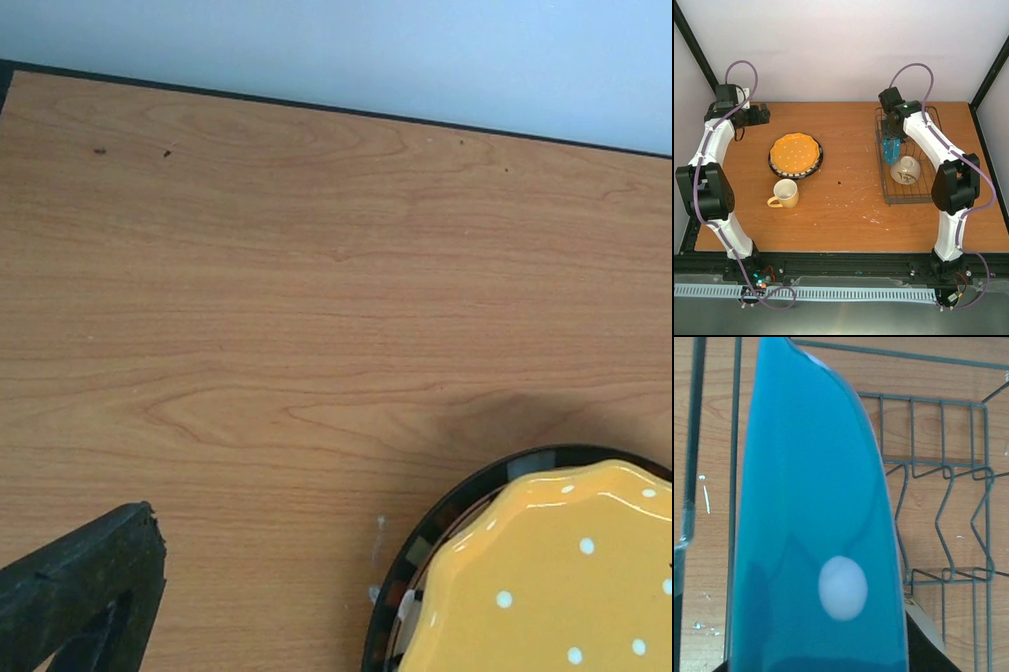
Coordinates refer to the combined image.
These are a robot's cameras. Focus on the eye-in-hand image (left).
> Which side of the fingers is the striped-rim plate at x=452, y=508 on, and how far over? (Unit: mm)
Approximately 17 millimetres right.
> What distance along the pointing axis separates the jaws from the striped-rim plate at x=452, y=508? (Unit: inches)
Around 5.0 inches forward.
